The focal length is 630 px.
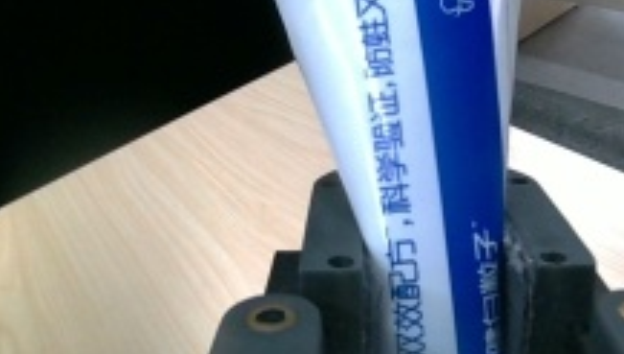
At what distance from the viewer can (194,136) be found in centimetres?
55.5

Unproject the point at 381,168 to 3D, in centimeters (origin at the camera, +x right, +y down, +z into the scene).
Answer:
(0.9, -0.1, 7.7)

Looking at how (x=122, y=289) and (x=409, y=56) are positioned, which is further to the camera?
(x=122, y=289)

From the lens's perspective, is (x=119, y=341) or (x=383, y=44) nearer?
(x=383, y=44)

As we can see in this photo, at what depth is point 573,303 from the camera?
72 mm

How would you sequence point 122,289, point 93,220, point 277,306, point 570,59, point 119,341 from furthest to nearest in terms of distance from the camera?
point 570,59
point 93,220
point 122,289
point 119,341
point 277,306

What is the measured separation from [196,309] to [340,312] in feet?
1.053

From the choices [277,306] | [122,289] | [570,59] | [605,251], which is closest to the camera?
[277,306]

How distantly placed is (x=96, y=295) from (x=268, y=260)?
0.116 meters

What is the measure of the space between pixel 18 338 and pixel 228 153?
202mm

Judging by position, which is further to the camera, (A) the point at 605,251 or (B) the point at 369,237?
(A) the point at 605,251

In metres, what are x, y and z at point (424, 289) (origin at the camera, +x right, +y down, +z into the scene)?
(0.015, 0.014, 0.080)

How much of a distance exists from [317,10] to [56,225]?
469 mm

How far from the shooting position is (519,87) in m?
1.730

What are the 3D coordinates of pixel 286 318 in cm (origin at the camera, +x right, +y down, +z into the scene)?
(-0.3, 1.6, 7.0)

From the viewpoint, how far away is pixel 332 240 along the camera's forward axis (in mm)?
82

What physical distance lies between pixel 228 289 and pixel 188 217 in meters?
0.091

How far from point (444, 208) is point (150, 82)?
31.65 inches

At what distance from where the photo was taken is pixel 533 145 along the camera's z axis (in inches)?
16.78

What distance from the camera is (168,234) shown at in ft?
1.478

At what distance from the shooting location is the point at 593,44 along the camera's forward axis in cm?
180.0

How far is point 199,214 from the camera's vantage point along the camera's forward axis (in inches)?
18.10

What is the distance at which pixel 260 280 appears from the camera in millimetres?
388
